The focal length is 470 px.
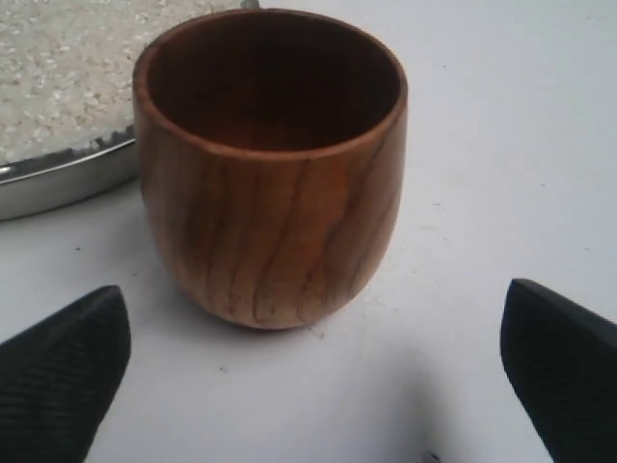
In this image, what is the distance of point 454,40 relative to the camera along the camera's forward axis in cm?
30.3

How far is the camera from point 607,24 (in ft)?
1.112

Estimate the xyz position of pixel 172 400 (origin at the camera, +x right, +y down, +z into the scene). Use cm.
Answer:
(-4.0, 5.5, 14.0)

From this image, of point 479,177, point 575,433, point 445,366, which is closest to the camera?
point 575,433

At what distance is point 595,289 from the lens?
181mm

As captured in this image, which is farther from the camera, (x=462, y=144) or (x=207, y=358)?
(x=462, y=144)

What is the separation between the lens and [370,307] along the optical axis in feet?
0.548

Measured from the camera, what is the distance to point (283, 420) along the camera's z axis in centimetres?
13.9

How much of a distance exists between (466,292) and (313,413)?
72mm

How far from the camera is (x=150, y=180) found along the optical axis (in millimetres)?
117

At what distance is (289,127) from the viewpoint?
0.539ft

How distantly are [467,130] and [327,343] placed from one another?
0.462 feet

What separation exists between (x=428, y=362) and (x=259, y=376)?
0.055 metres

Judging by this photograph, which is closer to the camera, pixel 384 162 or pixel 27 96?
pixel 384 162

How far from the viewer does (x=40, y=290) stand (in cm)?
16.0

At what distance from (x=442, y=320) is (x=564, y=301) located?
0.072 m

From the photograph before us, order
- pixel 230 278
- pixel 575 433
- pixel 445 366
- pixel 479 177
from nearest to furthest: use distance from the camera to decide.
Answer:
1. pixel 575 433
2. pixel 230 278
3. pixel 445 366
4. pixel 479 177

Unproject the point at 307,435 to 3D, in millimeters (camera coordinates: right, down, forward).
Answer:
(0, 64, 137)

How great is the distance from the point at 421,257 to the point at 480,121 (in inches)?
3.98

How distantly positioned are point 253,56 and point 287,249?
0.068m

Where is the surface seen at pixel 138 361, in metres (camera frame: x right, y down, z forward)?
(-0.052, 0.046, 0.147)

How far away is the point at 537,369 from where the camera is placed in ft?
0.325

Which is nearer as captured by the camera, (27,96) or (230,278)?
(230,278)
